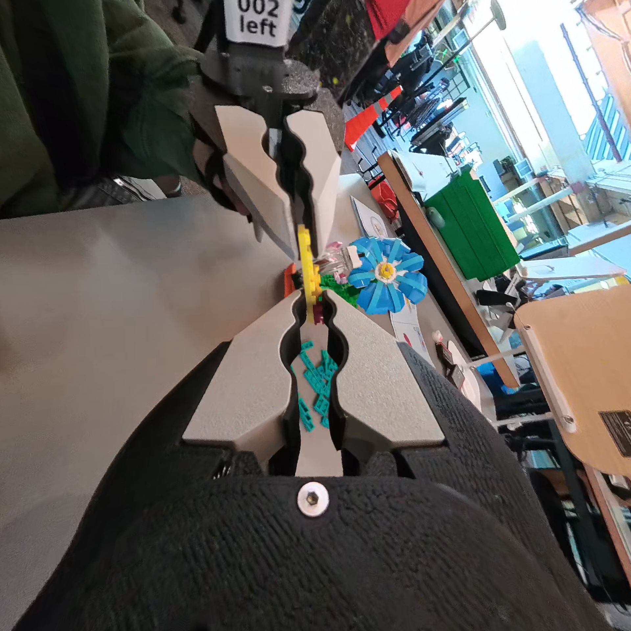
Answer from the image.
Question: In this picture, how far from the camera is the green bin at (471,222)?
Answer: roughly 69.4 cm

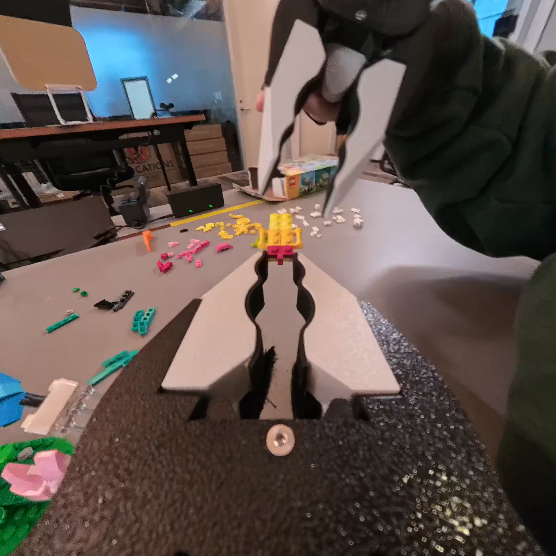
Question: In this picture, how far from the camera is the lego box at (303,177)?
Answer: roughly 61.4 cm

